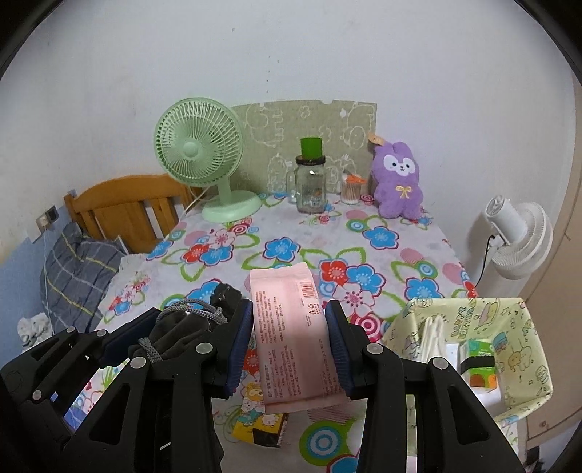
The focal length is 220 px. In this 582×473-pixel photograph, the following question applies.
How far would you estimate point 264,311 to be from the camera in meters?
0.114

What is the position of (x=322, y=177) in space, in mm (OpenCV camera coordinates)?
(79, -169, 506)

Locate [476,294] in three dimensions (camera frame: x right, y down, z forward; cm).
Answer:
(34.7, 8.4, 30.2)

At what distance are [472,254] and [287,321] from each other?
97.0cm

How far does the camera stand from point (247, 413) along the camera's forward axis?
18.5 cm

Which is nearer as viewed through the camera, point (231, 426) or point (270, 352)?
point (270, 352)

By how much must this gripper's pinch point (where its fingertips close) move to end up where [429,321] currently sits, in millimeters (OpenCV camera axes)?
(150, 41, 70)

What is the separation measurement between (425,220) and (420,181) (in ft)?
0.541

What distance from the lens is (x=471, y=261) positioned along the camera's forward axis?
724mm

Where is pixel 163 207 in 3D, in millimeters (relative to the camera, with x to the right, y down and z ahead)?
(-465, -157, 730)

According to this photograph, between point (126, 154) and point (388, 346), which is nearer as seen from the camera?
point (388, 346)

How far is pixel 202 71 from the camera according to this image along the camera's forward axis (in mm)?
463

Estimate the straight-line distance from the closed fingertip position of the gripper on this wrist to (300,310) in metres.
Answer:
0.016

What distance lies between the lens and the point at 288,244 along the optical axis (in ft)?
1.500

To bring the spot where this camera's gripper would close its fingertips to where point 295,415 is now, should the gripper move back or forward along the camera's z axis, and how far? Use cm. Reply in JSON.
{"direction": "forward", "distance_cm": 7.3}

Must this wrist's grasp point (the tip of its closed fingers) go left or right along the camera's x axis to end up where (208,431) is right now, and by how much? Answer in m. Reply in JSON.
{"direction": "left", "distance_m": 0.023}

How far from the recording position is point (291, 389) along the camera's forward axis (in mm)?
84

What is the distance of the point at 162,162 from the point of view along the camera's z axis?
439mm

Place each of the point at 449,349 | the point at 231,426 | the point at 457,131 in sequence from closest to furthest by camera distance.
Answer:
1. the point at 231,426
2. the point at 449,349
3. the point at 457,131

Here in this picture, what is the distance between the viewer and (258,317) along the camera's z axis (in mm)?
112

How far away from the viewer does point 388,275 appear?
1.206 ft

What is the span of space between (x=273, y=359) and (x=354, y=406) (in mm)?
187

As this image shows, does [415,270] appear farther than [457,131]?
No

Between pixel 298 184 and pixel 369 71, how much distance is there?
0.382 metres

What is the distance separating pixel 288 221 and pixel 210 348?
1.554ft

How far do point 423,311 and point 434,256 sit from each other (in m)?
0.254

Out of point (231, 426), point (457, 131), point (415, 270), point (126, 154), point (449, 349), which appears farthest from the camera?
point (126, 154)
